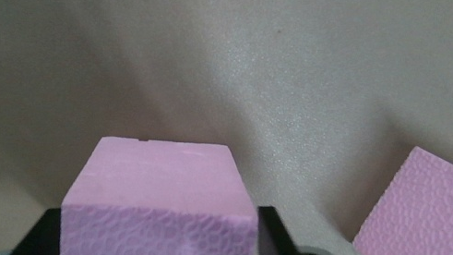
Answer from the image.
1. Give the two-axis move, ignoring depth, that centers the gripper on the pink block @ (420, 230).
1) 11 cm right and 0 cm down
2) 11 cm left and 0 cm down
1) 11 cm right and 0 cm down
